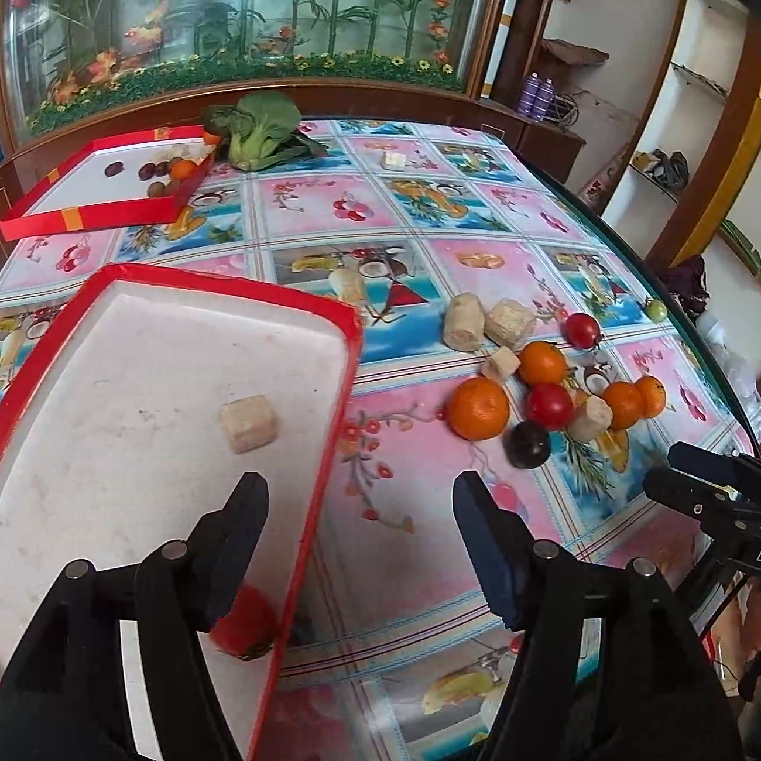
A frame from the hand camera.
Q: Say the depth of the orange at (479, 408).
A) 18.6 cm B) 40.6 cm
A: A
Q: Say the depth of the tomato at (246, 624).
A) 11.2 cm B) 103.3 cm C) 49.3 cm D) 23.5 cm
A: A
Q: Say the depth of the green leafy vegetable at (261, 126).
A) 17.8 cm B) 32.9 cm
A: B
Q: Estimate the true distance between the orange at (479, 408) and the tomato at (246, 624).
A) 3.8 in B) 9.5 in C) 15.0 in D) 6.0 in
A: D
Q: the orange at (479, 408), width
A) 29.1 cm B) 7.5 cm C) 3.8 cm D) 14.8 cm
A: C
